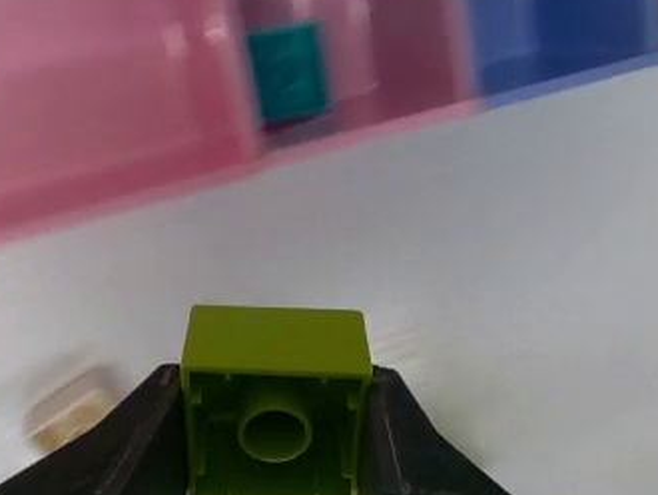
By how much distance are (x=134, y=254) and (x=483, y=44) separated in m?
0.163

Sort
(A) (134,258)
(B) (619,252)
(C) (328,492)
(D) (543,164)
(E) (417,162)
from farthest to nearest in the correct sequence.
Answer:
(B) (619,252) → (D) (543,164) → (E) (417,162) → (A) (134,258) → (C) (328,492)

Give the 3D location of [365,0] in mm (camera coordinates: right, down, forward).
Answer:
(14, -93, 305)

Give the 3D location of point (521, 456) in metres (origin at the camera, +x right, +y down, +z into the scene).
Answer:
(0.094, 0.102, 0.380)

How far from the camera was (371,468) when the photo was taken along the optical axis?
106mm

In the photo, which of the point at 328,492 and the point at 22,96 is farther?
the point at 22,96

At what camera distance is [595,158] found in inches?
14.16

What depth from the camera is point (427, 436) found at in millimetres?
106

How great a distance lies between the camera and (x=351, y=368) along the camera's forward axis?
5.14 inches

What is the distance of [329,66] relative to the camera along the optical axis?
0.303 meters

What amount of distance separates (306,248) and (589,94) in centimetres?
14.4

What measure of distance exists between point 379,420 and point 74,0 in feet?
0.699

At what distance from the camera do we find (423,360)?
13.76 inches

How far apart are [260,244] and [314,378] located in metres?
0.183

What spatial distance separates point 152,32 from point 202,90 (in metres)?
0.031

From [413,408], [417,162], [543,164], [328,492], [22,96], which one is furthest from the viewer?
[543,164]

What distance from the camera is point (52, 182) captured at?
27.6 cm

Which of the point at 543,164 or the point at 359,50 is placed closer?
the point at 359,50

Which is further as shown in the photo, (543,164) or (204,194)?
(543,164)

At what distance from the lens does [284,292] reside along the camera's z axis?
32.0 centimetres

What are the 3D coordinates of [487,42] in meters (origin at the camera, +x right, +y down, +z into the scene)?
(0.064, -0.083, 0.327)

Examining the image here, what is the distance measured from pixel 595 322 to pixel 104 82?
0.816ft

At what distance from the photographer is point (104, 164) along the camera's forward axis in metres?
0.282
